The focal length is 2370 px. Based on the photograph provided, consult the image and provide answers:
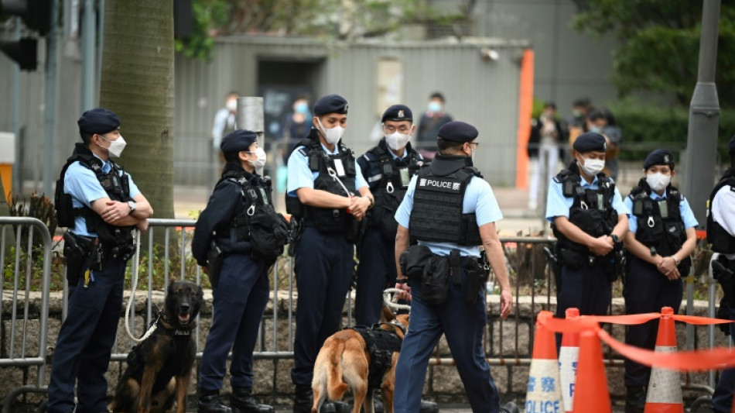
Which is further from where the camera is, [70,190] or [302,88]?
[302,88]

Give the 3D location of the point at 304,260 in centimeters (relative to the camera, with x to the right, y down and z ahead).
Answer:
(-43, 37, 1617)

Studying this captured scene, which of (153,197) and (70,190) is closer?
(70,190)

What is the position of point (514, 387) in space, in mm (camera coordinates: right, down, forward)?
(1134, 1394, 18312)

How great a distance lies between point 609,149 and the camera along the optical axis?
27.4 meters

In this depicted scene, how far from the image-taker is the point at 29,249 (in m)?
15.8

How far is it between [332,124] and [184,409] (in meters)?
2.56

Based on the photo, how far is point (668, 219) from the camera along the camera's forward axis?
17328 mm

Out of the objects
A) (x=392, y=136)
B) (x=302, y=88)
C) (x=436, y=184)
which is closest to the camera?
(x=436, y=184)

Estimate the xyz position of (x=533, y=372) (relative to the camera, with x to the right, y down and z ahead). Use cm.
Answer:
(95, 95, 1356)

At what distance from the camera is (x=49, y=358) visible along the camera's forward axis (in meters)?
16.7

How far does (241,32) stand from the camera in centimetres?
4987

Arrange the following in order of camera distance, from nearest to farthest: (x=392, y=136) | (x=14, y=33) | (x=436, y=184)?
(x=436, y=184) < (x=392, y=136) < (x=14, y=33)

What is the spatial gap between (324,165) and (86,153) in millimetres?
2130

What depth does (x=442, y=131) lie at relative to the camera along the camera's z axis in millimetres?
14383

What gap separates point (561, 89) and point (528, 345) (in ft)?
157

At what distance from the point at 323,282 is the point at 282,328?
1738 mm

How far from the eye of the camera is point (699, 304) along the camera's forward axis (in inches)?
744

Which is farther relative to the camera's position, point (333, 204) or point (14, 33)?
point (14, 33)

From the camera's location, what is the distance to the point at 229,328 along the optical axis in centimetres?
1580

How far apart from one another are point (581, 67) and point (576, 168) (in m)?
48.8

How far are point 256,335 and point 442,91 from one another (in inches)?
1201

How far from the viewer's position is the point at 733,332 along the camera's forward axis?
16266 millimetres
